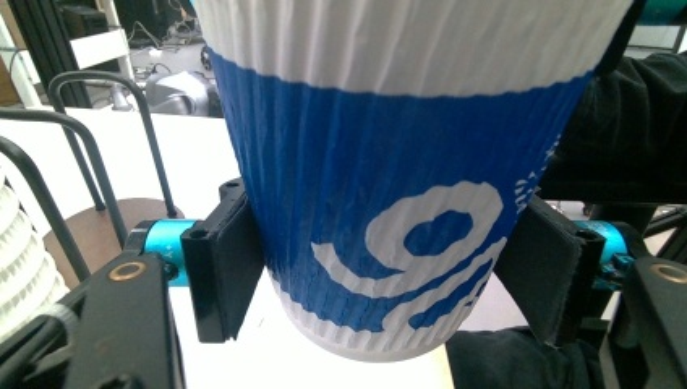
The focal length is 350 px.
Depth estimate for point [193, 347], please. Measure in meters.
0.219 meters

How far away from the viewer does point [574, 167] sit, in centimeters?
29.4 centimeters

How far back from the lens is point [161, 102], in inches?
67.8 inches

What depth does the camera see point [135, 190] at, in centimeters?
36.3 centimeters

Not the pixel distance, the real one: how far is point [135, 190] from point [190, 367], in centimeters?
22.5 centimeters

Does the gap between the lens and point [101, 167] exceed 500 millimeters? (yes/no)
No

